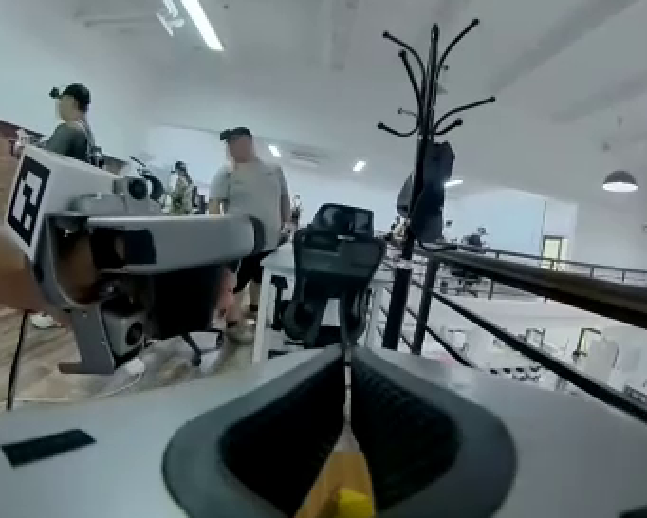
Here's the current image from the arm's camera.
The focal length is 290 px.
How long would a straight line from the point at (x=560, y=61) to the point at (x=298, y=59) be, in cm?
About 374.9 cm
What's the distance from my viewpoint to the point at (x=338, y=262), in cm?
About 155.8 cm
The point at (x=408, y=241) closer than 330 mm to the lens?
No
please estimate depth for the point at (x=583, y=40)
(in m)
About 2.031 m
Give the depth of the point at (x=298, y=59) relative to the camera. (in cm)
About 366.0 cm
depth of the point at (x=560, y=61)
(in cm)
About 250.3 cm
